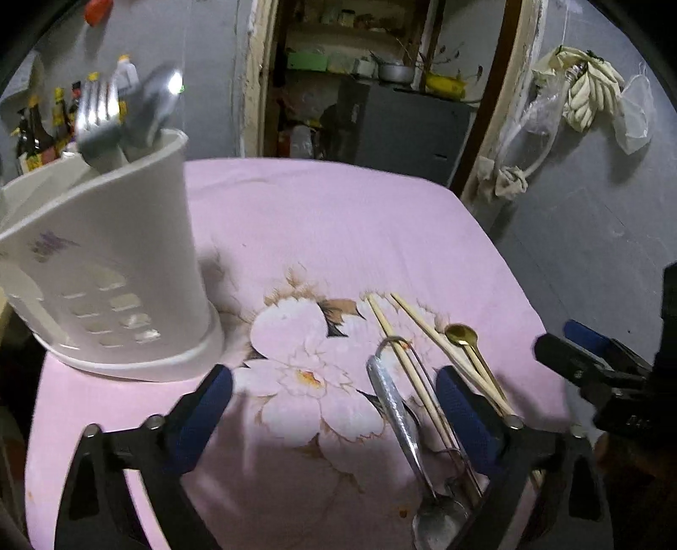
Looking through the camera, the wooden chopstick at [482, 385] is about 6.3 in away.
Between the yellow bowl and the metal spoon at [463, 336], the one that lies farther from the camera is the yellow bowl.
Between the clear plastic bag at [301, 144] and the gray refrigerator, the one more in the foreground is the gray refrigerator.
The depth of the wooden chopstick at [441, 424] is 5.4 in.
